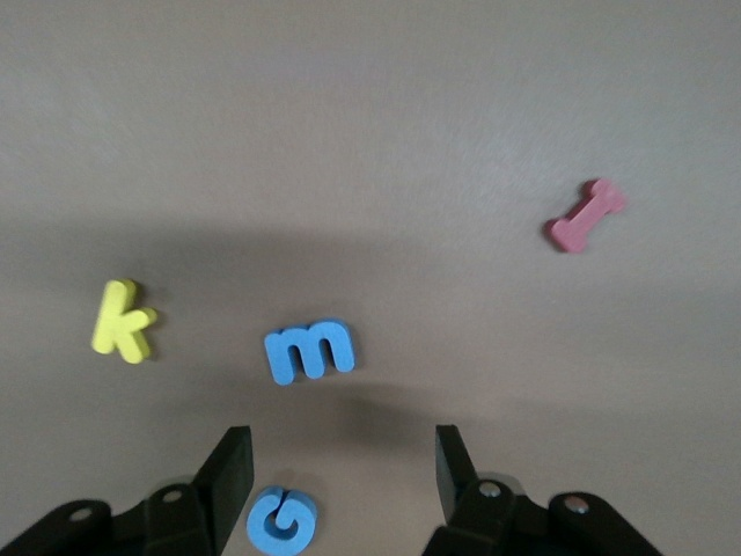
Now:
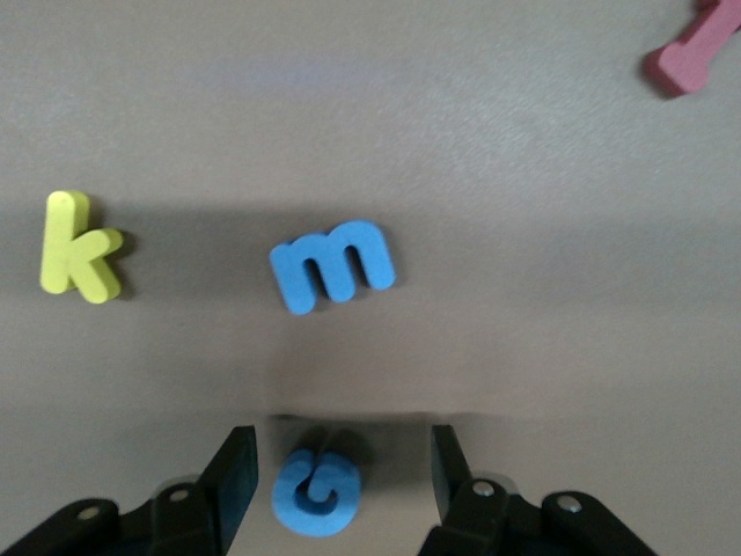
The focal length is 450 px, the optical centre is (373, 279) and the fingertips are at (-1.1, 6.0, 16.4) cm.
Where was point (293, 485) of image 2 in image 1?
[264, 514]
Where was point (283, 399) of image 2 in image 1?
[262, 446]
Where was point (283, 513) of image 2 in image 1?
[254, 536]
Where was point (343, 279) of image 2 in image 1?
[316, 362]
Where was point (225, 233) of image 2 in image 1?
[232, 320]
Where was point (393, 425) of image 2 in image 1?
[346, 472]
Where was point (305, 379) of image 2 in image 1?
[281, 432]
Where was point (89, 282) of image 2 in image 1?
[129, 347]
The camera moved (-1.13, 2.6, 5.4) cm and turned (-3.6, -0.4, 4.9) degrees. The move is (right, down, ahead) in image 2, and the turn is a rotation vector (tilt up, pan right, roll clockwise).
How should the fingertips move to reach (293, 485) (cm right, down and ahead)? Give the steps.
Match in image 1: (264, 514)
Lens distortion: small
Corrected for the turn = (264, 514) rotated by (3.6, 0.4, -4.9) degrees = (289, 487)
Shift in x = 289 - 293 = -4 px, too small to triangulate
Estimated depth ≈ 16.0 cm
Right of the camera = (x - centre x) · depth / focal length = (293 - 373) · 16.0 / 450 = -2.8 cm
Down from the camera = (y - centre y) · depth / focal length = (485 - 279) · 16.0 / 450 = 7.3 cm
Offset = (right, down, depth) - fingertips = (-2.8, 7.3, 16.0) - (-1.1, 6.0, 16.4) = (-1.7, 1.3, -0.4) cm
Would the fingertips close on that exact spot? maybe
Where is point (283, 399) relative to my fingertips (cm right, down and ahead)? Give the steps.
Match in image 1: (262, 446)
Lens distortion: small
Corrected for the turn = (262, 446) rotated by (3.6, 0.4, -4.9) degrees = (281, 423)
Shift in y = 423 - 399 = 24 px
Pixels from centre = 423 - 279 = 144 px
Depth = (focal length · move down - pixels from centre · move ahead) / shift = (450 · 2.6 - 144 · 5.4) / 24 = (1170 - 777.6) / 24 = 392.4 / 24 = 16.3 cm
Right of the camera = (x - centre x) · depth / focal length = (283 - 373) · 16.3 / 450 = -3.3 cm
Down from the camera = (y - centre y) · depth / focal length = (399 - 279) · 16.3 / 450 = 4.3 cm
Offset = (right, down, depth) - fingertips = (-3.3, 4.3, 16.3) - (-1.1, 6.0, 16.4) = (-2.2, -1.7, -0.1) cm
Would the fingertips close on that exact spot? maybe
